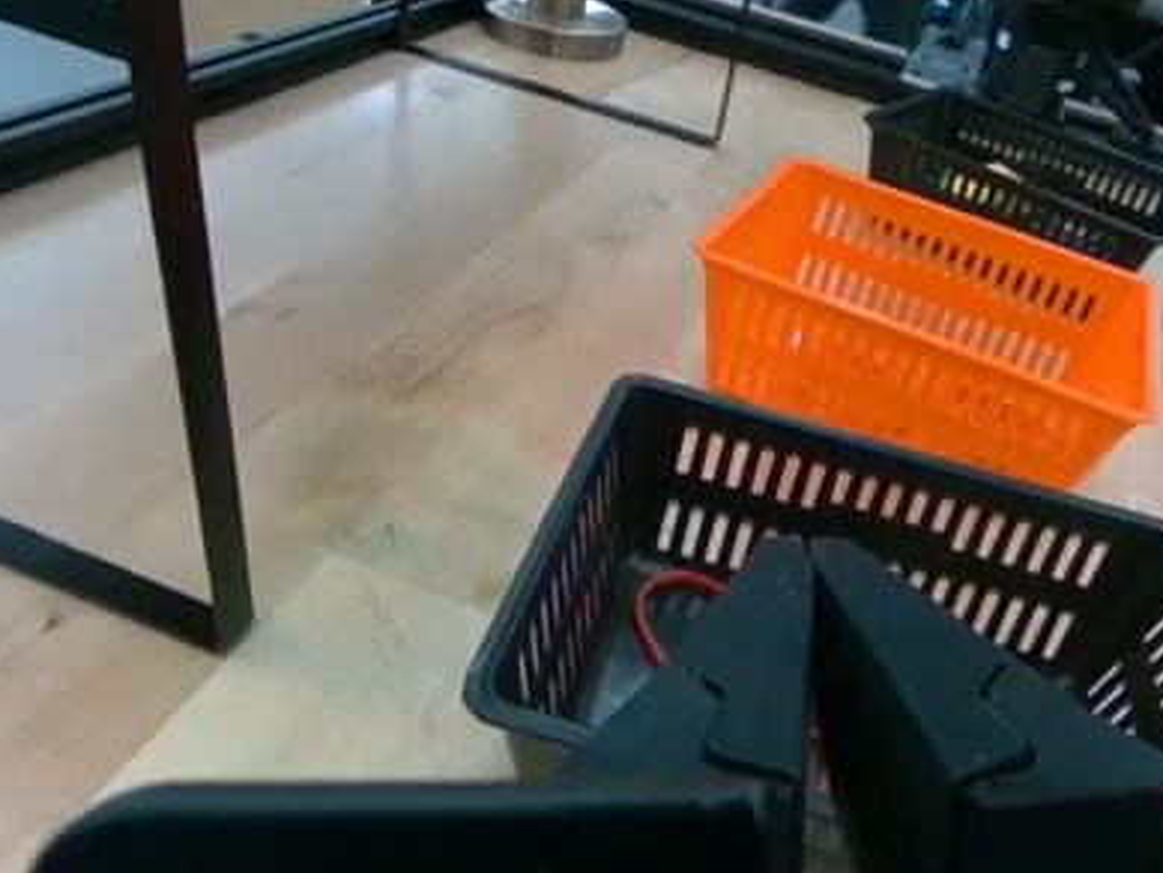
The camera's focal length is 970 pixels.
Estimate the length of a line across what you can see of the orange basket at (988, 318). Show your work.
Actual size ~ 15.1 cm
Opposite edges: (700, 258), (1154, 388)
Size in the image = sqrt((1154 - 700)**2 + (388 - 258)**2) = 472 px
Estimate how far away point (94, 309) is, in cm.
32.1
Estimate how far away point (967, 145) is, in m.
0.56
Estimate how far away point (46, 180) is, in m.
0.38
